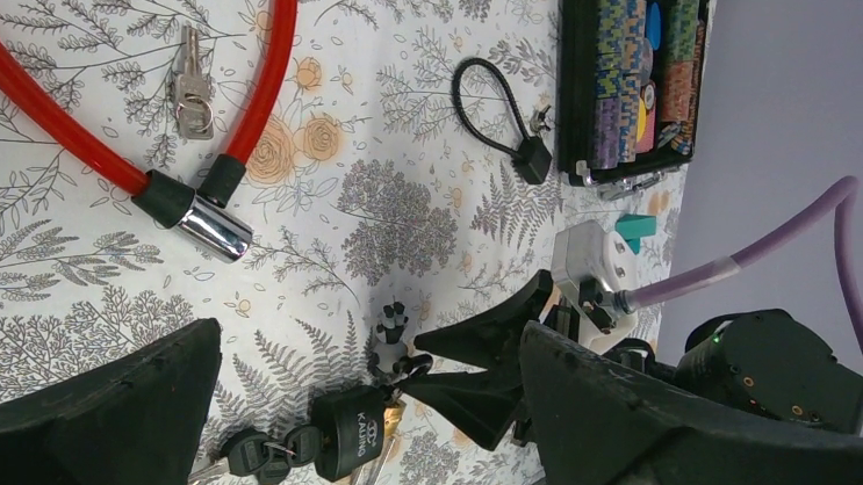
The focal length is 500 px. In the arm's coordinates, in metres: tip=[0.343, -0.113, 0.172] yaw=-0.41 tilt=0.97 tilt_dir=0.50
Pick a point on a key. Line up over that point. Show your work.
Key: pixel (194, 114)
Spot straight below the gripper: (169, 265)
Gap right in the picture ≈ 0.015 m
Gap up in the picture ≈ 0.078 m
Picture right, in the arm's axes = (cos(yaw), sin(yaw)) = (cos(-0.41), sin(-0.41)) = (0.917, -0.399)
Picture up, in the arm's axes = (-sin(yaw), cos(yaw)) = (0.399, 0.917)
Move = gap right · picture right + gap up · picture up = 0.015 · (0.917, -0.399) + 0.078 · (0.399, 0.917) = (0.045, 0.066) m
New position = tip + move = (0.343, -0.113) + (0.045, 0.066) = (0.388, -0.047) m
Distance to move = √(0.045² + 0.066²) = 0.080 m
Lined up already (within 0.02 m)? 0.080 ≥ 0.02, so no
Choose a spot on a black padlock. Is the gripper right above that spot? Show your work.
Black padlock: pixel (347, 412)
Spot straight below the gripper: (169, 265)
Gap right in the picture ≈ 0.104 m
Gap up in the picture ≈ -0.110 m
Picture right, in the arm's axes = (cos(yaw), sin(yaw)) = (cos(-0.41), sin(-0.41)) = (0.917, -0.399)
Picture up, in the arm's axes = (-sin(yaw), cos(yaw)) = (0.399, 0.917)
Move = gap right · picture right + gap up · picture up = 0.104 · (0.917, -0.399) + (-0.110) · (0.399, 0.917) = (0.051, -0.142) m
New position = tip + move = (0.343, -0.113) + (0.051, -0.142) = (0.394, -0.255) m
Distance to move = √(0.051² + (-0.142)²) = 0.151 m
Lined up (within 0.02 m)? 0.151 ≥ 0.02, so no
